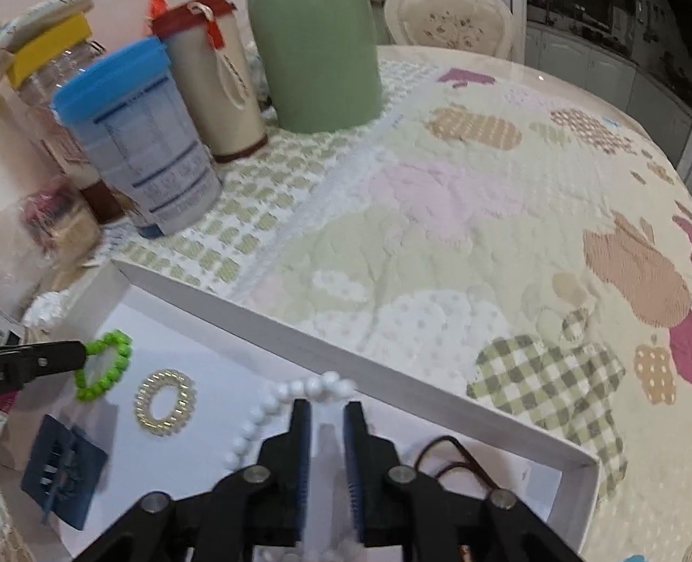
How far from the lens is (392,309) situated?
0.627 ft

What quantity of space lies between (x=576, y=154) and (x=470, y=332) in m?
0.29

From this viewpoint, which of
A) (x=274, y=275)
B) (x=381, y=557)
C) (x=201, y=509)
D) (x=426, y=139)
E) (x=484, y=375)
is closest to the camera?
(x=201, y=509)

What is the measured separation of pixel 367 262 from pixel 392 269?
0.68 inches

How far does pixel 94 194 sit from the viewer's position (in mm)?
280

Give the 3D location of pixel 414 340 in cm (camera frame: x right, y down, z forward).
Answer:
(3.8, 3.2, 17.7)

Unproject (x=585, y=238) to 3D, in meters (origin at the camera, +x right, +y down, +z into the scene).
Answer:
(0.192, -0.041, 0.212)

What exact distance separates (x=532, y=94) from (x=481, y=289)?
43.4 cm

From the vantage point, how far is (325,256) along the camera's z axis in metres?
0.22

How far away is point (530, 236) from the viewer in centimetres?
21.7

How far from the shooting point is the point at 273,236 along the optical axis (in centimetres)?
24.2

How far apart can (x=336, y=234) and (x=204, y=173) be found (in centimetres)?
13.8

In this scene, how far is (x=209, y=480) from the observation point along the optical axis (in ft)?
0.44

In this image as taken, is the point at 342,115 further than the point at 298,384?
Yes

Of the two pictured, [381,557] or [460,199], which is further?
[460,199]

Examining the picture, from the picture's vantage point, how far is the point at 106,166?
0.669 ft

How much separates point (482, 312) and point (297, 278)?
11.8 cm

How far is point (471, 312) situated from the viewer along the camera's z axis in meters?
0.18

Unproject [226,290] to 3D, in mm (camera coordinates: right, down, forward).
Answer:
(-82, 5, 216)

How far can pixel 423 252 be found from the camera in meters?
0.22

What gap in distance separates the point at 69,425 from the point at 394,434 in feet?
0.74

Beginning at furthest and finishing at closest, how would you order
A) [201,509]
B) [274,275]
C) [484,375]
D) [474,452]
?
[274,275]
[484,375]
[474,452]
[201,509]

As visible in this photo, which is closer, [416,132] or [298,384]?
[298,384]
